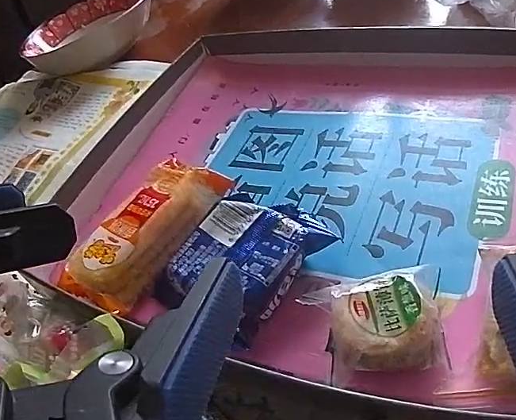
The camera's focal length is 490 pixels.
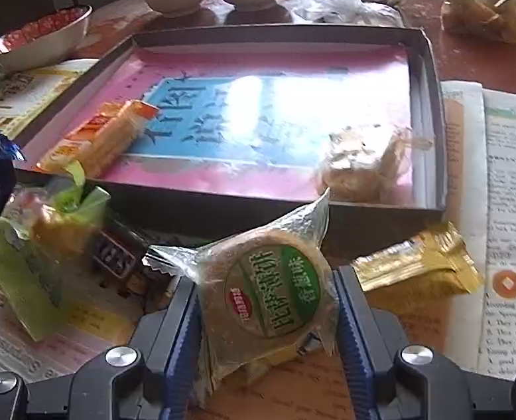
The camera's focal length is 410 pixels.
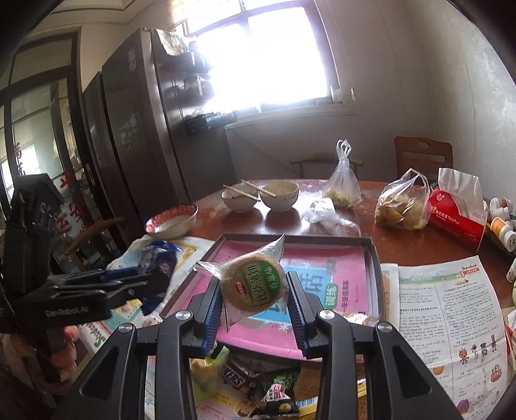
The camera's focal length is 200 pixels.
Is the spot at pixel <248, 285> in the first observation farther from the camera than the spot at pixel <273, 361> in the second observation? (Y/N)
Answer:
Y
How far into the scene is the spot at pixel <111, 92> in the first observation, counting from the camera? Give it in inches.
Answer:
17.4 in
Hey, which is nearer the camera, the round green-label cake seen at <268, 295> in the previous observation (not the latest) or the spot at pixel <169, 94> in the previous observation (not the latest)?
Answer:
The round green-label cake seen at <268, 295> in the previous observation (not the latest)
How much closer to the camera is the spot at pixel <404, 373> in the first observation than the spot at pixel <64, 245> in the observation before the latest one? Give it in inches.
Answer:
1.4 in
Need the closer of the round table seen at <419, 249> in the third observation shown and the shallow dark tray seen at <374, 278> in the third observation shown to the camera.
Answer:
The shallow dark tray
